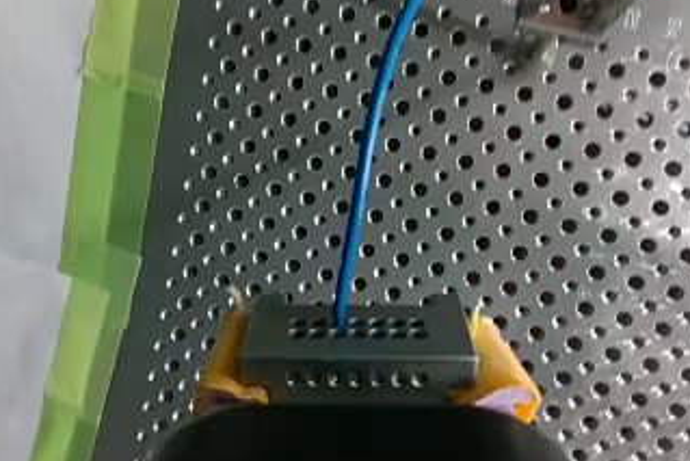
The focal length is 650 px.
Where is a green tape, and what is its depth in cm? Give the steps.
Location: (120, 128)
Endpoints: (66, 218), (141, 230)
Apparent size = √((141 − 66)² + (230 − 218)²) = 76 px
Real size ≈ 4.8 cm
Depth = focal length × real size / apparent size = 650 × 4.8 / 76 = 41.1 cm
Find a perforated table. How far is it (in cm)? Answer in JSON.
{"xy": [645, 234], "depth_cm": 33.6}
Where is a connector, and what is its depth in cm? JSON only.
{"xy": [357, 340], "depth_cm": 11.3}
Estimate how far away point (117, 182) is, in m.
0.387
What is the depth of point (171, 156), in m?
0.378
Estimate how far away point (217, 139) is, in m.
0.375
